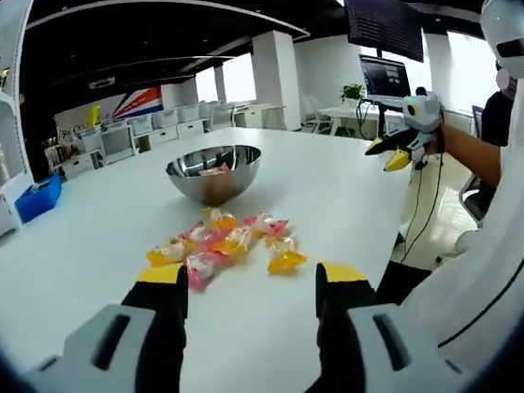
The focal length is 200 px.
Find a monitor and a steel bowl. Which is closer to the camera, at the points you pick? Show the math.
Monitor: at (385, 77), depth ≈ 76.3 cm
Steel bowl: at (215, 189), depth ≈ 33.2 cm
Comparison: 33.2 < 76.3
Answer: steel bowl
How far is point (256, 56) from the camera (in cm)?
416.4
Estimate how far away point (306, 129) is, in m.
4.47
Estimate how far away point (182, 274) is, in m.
0.10
